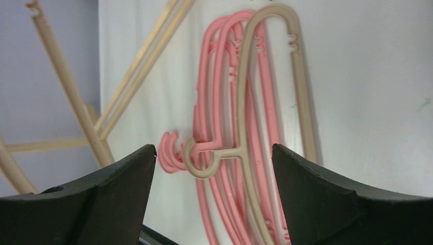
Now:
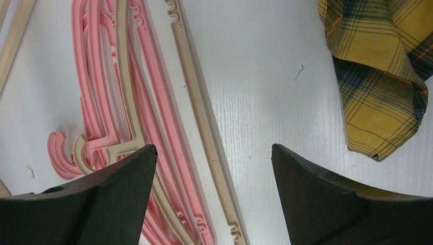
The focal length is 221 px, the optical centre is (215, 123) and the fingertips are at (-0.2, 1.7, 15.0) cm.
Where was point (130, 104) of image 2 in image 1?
[240, 116]
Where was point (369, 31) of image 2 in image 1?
out of view
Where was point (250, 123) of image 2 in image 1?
[358, 148]
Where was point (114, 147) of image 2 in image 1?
[218, 151]
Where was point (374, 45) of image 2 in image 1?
out of view
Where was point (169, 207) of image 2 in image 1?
[261, 217]
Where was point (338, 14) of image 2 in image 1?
out of view
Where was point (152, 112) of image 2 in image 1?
[258, 127]
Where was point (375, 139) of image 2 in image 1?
out of view
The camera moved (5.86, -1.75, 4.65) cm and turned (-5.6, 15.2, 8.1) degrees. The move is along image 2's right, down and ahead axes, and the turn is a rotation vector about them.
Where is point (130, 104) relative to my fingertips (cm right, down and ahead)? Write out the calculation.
Match in image 1: (240, 116)
Lens distortion: small
With the camera's turn undone = (240, 116) rotated by (5.6, -15.2, -8.1) degrees = (178, 95)
Parallax in x = 178 - 130 = 48 px
Pixels from centre = 178 - 215 = -37 px
Depth = (focal length * move right - pixels from centre * move ahead) / parallax = (221 * 5.86 - (-37) * 4.65) / 48 = (1295.06 - (-172.05)) / 48 = 1467.11 / 48 = 30.6 cm
Right of the camera = (x - centre x) * depth / focal length = (130 - 215) * 30.6 / 221 = -11.8 cm
Down from the camera = (y - centre y) * depth / focal length = (104 - 123) * 30.6 / 221 = -2.6 cm
Offset = (right, down, depth) - fingertips = (-11.8, -2.6, 30.6) - (-0.2, 1.7, 15.0) = (-11.6, -4.3, 15.6) cm
Between the fingers? no
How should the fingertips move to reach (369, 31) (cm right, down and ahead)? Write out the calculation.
Match in image 1: out of view, so can't triangulate
Estimated depth ≈ 19.1 cm
Right of the camera ≈ 13.5 cm
Down from the camera ≈ -8.0 cm
Offset = (right, down, depth) - fingertips = (13.5, -8.0, 19.1) - (-0.2, 1.7, 15.0) = (13.7, -9.7, 4.1) cm
Between the fingers? no
